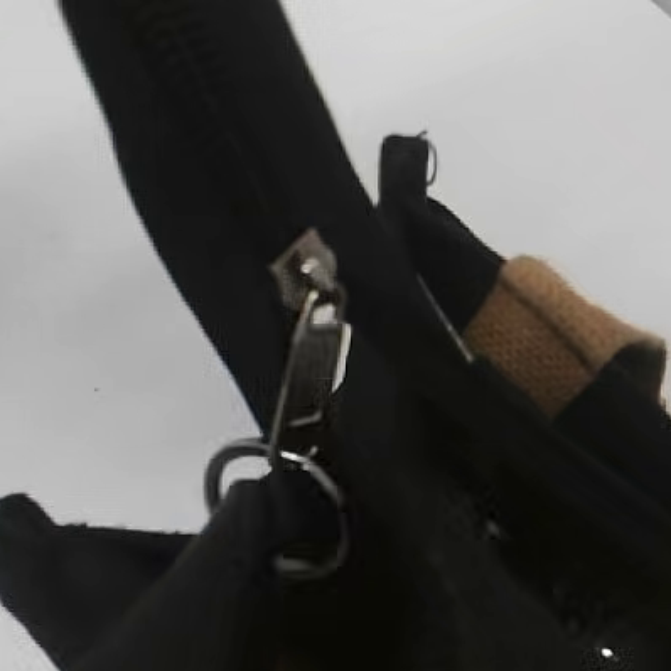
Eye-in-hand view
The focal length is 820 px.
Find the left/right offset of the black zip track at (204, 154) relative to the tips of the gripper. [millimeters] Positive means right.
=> -14
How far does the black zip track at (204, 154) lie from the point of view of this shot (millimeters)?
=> 91
